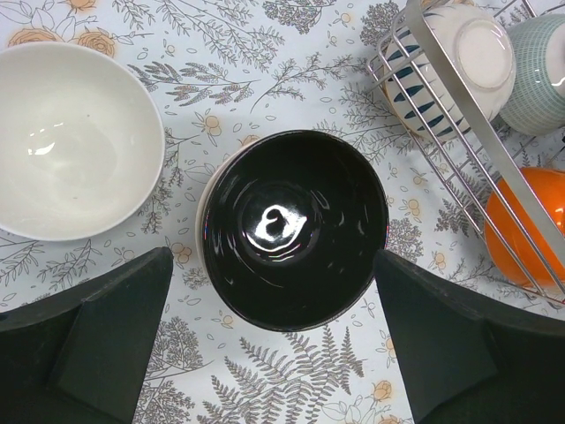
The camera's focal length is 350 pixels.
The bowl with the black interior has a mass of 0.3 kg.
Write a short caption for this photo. A gripper hovers over bowls and a wire dish rack on a floral-patterned surface.
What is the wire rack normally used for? Holding or drying dishes
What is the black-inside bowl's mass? The black-inside bowl's mass is 0.3 kg.
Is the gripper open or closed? The gripper is open.
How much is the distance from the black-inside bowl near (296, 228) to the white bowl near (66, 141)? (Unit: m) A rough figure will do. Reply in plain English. roughly 0.17 meters
